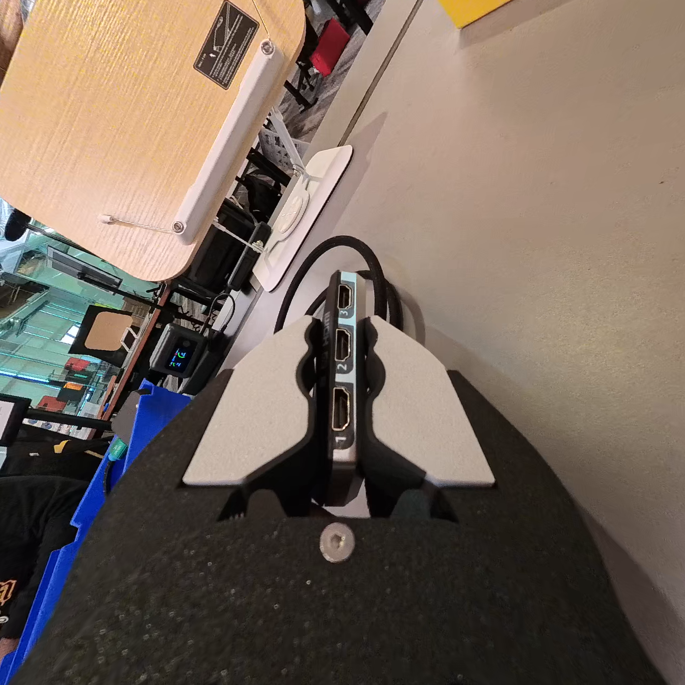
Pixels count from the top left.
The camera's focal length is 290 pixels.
How far apart are the point at (132, 118) and the point at (211, 294) in real space, point to point?

56.6 inches.

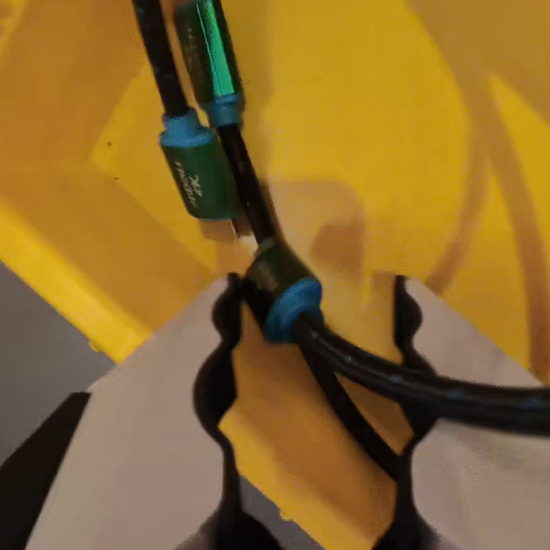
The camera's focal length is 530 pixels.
How far apart are the point at (469, 138) and the point at (357, 302) in real space, point to point?

2.4 inches.

